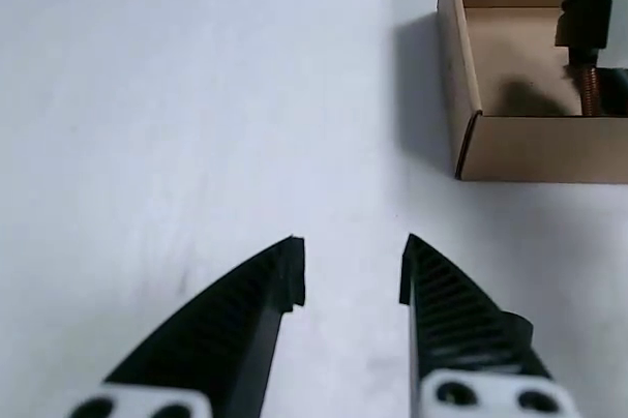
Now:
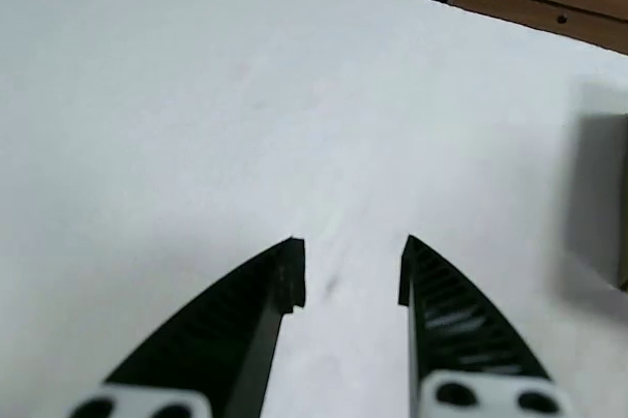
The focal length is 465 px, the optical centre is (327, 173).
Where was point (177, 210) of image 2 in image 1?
[11, 268]
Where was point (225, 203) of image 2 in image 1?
[59, 241]
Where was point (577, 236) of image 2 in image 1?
[410, 141]
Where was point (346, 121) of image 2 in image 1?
[169, 113]
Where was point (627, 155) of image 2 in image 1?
[441, 49]
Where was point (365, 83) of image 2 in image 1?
[182, 68]
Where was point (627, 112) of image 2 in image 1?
[434, 9]
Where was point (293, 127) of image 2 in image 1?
[116, 139]
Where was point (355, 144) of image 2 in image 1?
[184, 132]
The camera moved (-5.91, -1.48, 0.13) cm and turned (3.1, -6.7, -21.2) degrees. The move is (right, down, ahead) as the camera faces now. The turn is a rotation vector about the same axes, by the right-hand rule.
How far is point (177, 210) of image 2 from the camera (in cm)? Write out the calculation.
Match in image 1: (11, 268)
Lens distortion: small
With the camera's turn undone = (11, 268) rotated by (-3.1, 6.7, 21.2) degrees = (66, 182)
Disparity in x = 66 - 177 = -111 px
Pixels from centre = 66 - 327 = -261 px
Depth = (focal length × move right - pixels from centre × move ahead) / disparity = (465 × (-5.91) - (-261) × 0.13) / (-111) = (-2748.15 - (-33.93)) / (-111) = -2714.22 / (-111) = 24.5 cm
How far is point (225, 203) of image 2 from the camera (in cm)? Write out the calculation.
Match in image 1: (59, 241)
Lens distortion: small
With the camera's turn undone = (59, 241) rotated by (-3.1, 6.7, 21.2) degrees = (115, 175)
Disparity in x = 115 - 225 = -110 px
Pixels from centre = 115 - 327 = -212 px
Depth = (focal length × move right - pixels from centre × move ahead) / disparity = (465 × (-5.91) - (-212) × 0.13) / (-110) = (-2748.15 - (-27.56)) / (-110) = -2720.59 / (-110) = 24.7 cm
